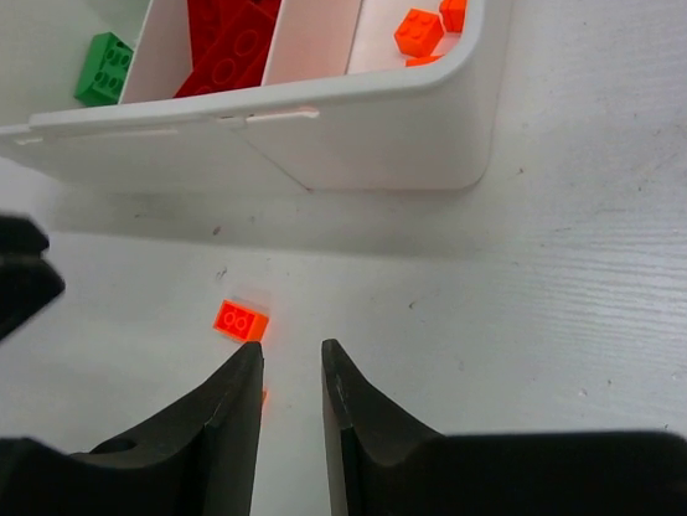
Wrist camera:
- Drawing a vertical line through the small orange plastic brick at column 421, row 30, how many of the green lego at column 109, row 57 and the small orange plastic brick at column 421, row 30 lie strictly to its left in the picture: one or none?
- One.
- If you removed whichever of the small orange plastic brick at column 421, row 30 or the green lego at column 109, row 57 is further right in the image, which would remain?
- The green lego.
